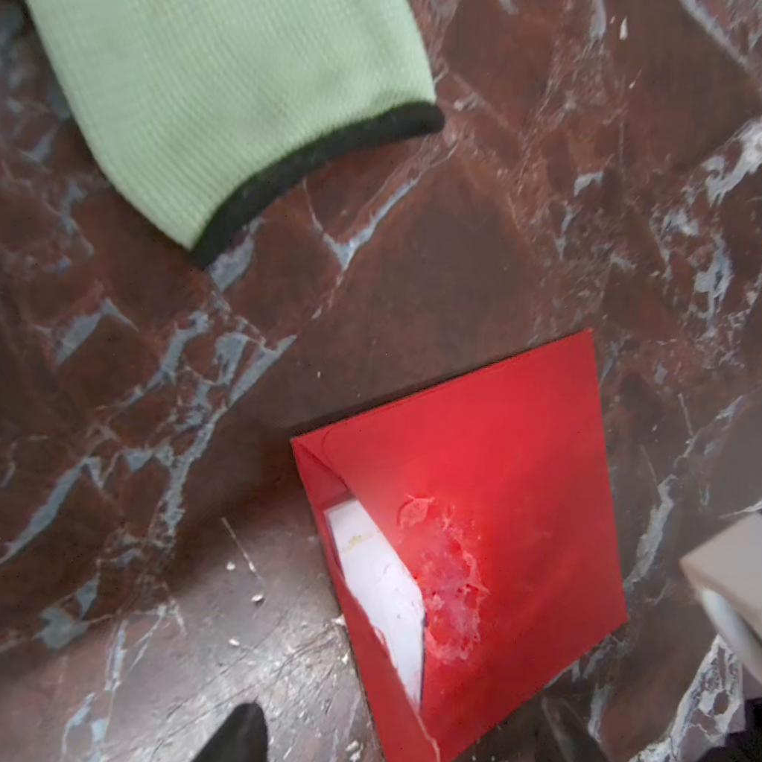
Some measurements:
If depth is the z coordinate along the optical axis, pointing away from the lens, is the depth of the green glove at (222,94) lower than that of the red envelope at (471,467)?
Yes

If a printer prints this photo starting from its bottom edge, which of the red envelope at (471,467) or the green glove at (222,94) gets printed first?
The red envelope

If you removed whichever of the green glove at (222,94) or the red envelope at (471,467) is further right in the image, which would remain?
The green glove

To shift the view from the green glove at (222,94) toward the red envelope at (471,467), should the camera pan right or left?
Right

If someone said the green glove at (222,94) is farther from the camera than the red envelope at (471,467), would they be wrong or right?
Wrong

